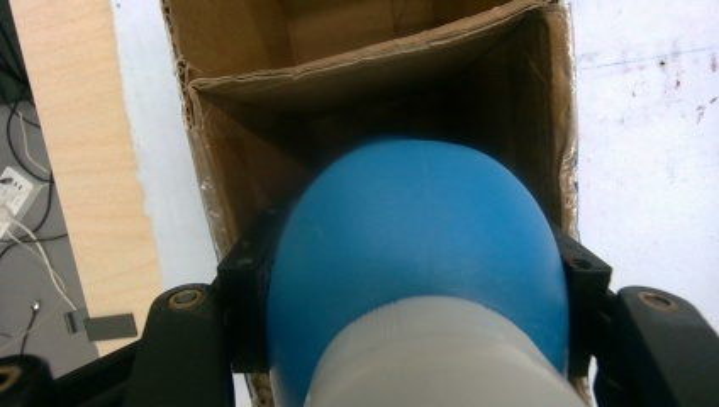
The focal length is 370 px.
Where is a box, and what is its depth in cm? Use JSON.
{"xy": [311, 75], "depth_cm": 9.8}
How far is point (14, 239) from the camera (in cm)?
103.7
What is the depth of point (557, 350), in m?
0.072
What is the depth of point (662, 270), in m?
0.254
